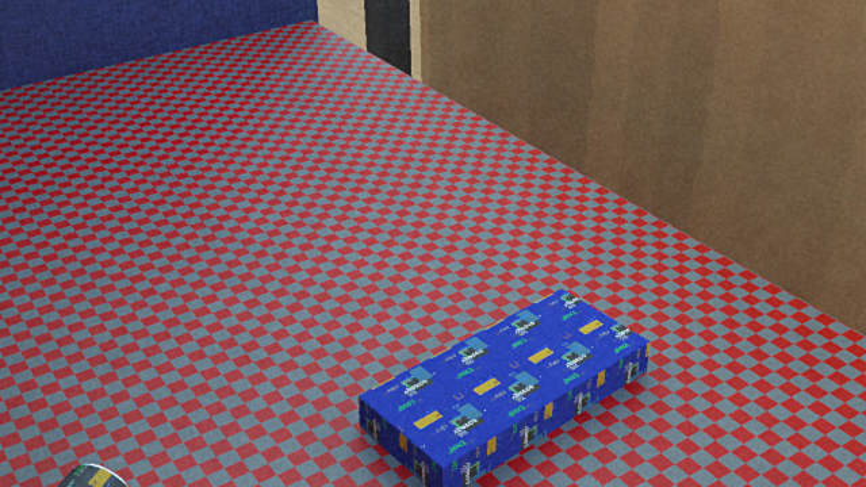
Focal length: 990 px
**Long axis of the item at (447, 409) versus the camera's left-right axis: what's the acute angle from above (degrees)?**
40°

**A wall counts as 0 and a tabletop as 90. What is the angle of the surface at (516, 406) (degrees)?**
90°

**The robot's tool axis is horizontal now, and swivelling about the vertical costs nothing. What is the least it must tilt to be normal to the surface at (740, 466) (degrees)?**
90°

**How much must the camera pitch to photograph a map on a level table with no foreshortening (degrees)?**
58°

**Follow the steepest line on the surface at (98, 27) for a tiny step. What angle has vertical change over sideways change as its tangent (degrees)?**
90°

